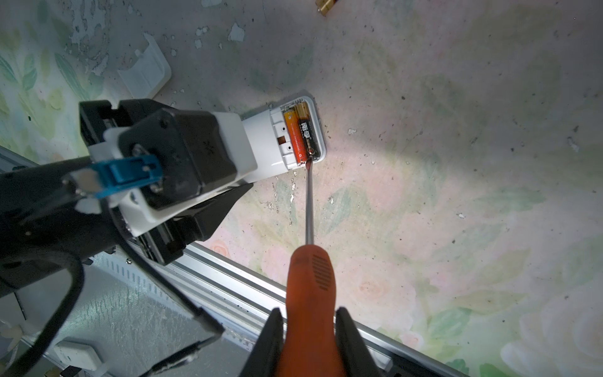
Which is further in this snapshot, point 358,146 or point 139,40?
point 139,40

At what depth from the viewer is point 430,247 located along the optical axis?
0.196 metres

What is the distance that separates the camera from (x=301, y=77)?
0.182 metres

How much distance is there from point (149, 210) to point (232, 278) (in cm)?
21.6

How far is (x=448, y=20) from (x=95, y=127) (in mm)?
232

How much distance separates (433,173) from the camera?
0.578 ft

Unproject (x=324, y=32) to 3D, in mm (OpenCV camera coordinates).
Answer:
(14, -122, 168)

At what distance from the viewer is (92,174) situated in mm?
65

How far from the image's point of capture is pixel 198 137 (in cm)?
8.4

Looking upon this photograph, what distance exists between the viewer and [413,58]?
0.157 metres

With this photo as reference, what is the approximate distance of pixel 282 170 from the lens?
0.197 metres

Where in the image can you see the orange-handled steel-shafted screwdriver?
(310, 281)

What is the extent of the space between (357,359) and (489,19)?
0.202 m

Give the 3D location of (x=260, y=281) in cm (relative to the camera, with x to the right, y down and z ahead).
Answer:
(-5.9, 10.0, 26.9)

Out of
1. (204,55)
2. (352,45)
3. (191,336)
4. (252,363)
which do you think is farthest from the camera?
(191,336)

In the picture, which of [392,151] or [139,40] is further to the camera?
[139,40]

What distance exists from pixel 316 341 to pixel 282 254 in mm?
179

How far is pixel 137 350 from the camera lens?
41.1 centimetres
